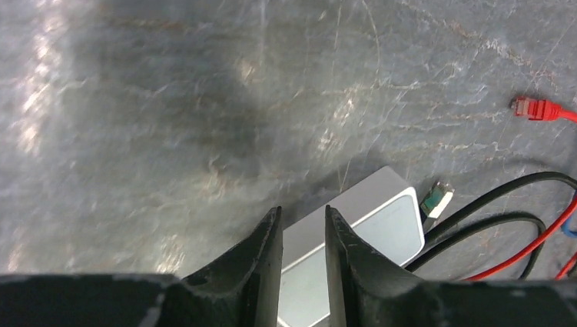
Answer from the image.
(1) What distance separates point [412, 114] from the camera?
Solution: 17.6cm.
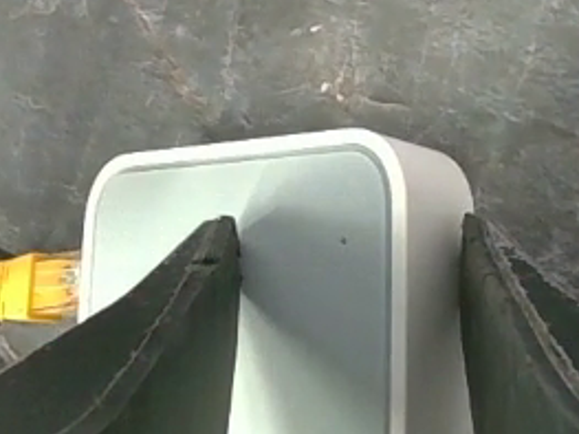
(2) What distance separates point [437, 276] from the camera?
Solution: 13.8cm.
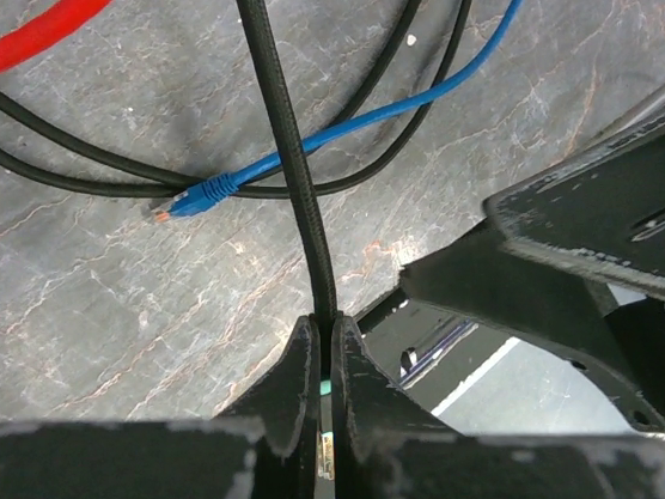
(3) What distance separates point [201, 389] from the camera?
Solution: 30.5cm.
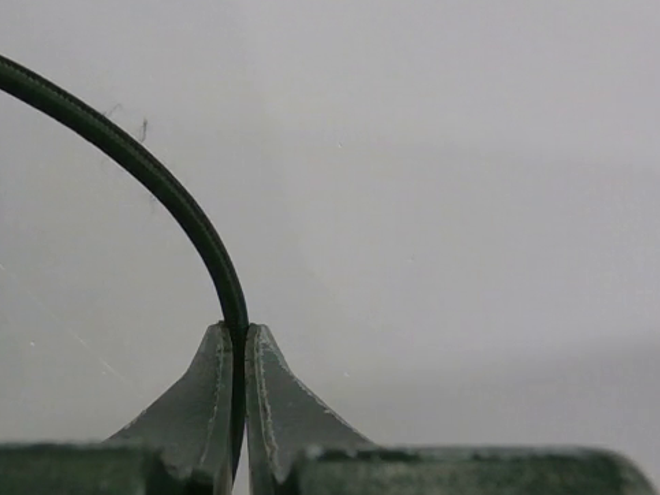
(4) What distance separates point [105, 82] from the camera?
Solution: 48.8cm.
